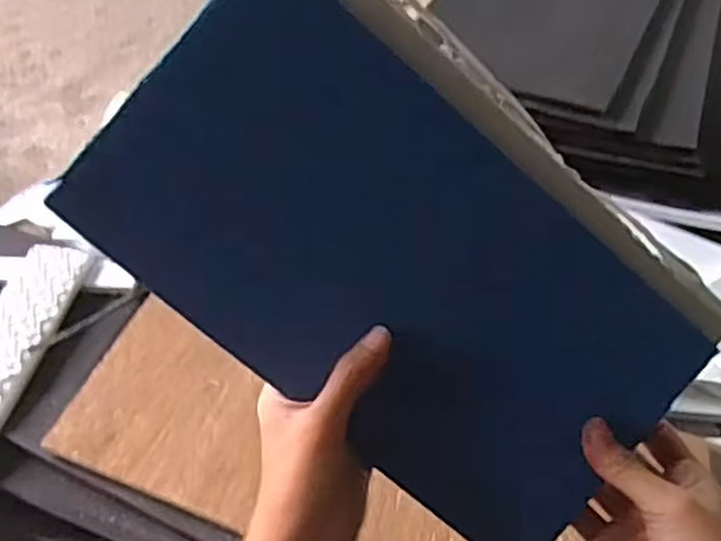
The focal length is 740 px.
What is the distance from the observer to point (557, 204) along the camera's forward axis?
34.8 centimetres

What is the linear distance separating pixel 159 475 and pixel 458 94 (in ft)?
1.48

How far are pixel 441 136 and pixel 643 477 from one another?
0.18m

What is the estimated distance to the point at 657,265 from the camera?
0.35 meters

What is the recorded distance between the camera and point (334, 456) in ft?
1.07

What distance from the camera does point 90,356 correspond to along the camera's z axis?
2.355 feet

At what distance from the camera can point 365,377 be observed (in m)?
0.33

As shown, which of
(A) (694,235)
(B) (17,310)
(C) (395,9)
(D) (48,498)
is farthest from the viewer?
(A) (694,235)

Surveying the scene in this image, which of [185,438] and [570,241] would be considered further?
[185,438]

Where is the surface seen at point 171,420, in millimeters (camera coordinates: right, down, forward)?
(-168, 134, 663)

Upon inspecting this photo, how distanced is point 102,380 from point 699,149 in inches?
27.90

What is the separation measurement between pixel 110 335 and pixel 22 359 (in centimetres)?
8.3

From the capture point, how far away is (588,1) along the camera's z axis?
3.233 feet

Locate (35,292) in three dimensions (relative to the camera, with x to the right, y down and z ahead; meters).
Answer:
(-0.332, 0.023, 0.771)

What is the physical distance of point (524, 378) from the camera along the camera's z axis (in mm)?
359

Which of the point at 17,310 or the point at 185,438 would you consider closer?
the point at 185,438

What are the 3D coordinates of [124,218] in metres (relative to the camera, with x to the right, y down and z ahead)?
(-0.102, -0.022, 0.326)

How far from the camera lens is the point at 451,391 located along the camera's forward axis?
1.153ft

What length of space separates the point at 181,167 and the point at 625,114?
2.225 feet

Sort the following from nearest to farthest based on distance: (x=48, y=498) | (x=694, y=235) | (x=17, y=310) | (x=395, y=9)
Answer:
(x=395, y=9)
(x=48, y=498)
(x=17, y=310)
(x=694, y=235)

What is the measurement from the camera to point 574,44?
3.111 ft

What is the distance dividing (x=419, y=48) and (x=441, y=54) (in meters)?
0.01

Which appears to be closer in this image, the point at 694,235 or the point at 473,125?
the point at 473,125
